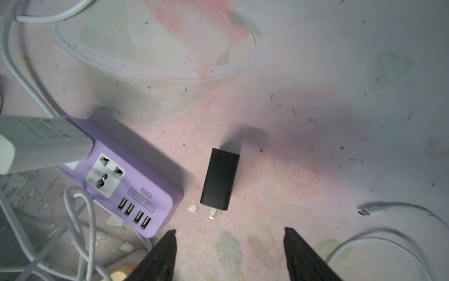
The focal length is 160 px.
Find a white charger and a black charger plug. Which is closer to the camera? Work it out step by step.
White charger: at (41, 143), depth: about 12.6 cm
Black charger plug: at (219, 180), depth: about 15.1 cm
Compare the depths: 12.6 < 15.1
Answer: white charger
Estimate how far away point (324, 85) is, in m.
0.194
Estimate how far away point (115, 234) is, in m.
0.200
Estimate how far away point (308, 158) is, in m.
0.191
